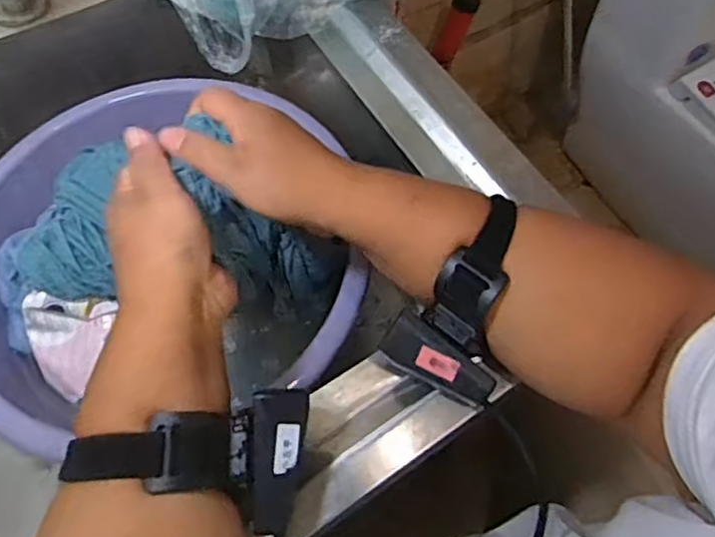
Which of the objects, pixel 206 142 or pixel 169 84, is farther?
pixel 169 84

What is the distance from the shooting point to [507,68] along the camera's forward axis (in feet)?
4.428

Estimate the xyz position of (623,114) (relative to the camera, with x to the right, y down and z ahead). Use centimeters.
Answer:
(50.1, -29.2, 111.7)

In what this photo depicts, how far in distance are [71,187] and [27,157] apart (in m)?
0.059

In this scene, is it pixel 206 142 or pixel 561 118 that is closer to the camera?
pixel 206 142

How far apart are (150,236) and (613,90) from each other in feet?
3.261

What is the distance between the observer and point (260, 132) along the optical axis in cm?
38.1

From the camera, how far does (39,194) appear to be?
0.552 m

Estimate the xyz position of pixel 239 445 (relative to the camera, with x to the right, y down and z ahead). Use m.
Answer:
(-0.059, 0.088, 0.343)

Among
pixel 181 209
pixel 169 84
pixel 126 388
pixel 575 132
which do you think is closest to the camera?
pixel 126 388

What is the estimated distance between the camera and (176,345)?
337 millimetres

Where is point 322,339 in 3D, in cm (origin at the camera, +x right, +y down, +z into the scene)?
(-2.5, 5.0, 48.8)

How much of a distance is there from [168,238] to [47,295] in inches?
8.08

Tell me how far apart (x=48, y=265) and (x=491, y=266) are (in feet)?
1.115

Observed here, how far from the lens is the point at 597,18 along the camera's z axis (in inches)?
39.62

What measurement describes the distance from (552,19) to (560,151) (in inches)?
12.90

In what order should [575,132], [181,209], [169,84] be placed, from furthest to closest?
[575,132] → [169,84] → [181,209]

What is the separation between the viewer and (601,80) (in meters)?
1.105

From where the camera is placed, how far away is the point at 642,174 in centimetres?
119.7

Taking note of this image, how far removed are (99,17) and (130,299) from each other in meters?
0.382

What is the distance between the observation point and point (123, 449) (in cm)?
31.5

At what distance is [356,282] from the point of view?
19.56 inches

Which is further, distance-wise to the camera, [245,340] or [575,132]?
[575,132]
